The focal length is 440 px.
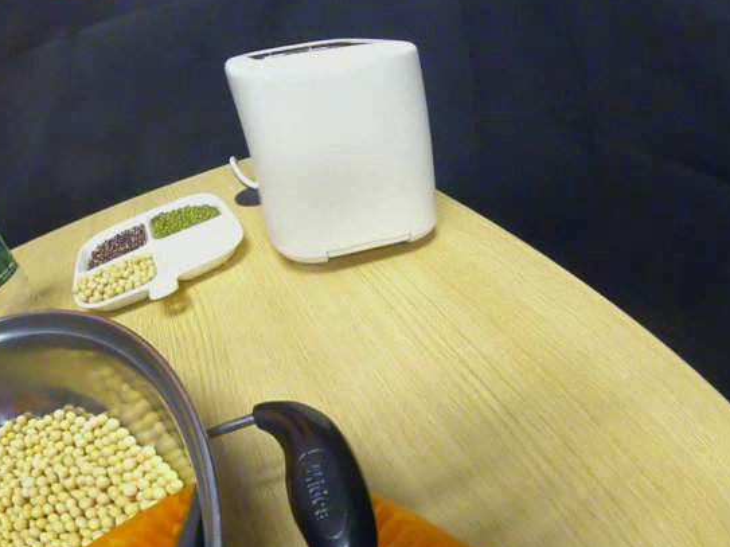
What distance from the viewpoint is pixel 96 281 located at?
276mm

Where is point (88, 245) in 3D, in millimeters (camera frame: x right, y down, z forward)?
(-261, -36, 349)

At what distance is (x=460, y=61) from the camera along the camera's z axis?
563 millimetres

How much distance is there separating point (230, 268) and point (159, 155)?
337mm

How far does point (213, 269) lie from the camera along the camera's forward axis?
0.31 m

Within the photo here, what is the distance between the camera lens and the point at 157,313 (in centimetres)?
26.9

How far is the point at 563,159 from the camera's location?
0.58 meters

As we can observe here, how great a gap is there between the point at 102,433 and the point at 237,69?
0.800ft

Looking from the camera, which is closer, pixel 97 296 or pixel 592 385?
pixel 592 385

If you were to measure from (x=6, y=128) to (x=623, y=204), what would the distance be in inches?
34.22

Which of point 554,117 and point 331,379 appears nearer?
point 331,379

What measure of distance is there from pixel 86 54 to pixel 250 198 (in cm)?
34.0

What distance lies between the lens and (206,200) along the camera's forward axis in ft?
1.28

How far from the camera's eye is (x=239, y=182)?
0.46 meters

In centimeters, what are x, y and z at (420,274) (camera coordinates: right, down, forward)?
(3.6, 0.1, 27.6)

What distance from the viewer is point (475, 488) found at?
151 mm

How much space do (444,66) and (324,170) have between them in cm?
45.4

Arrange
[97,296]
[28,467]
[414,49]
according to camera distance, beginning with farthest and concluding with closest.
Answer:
1. [97,296]
2. [414,49]
3. [28,467]

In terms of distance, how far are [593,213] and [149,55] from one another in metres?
0.68

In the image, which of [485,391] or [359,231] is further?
[359,231]

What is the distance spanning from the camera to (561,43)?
1.534 ft

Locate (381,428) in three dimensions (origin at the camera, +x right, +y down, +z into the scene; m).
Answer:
(0.010, 0.077, 0.182)

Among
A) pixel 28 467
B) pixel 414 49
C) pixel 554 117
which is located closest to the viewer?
pixel 28 467
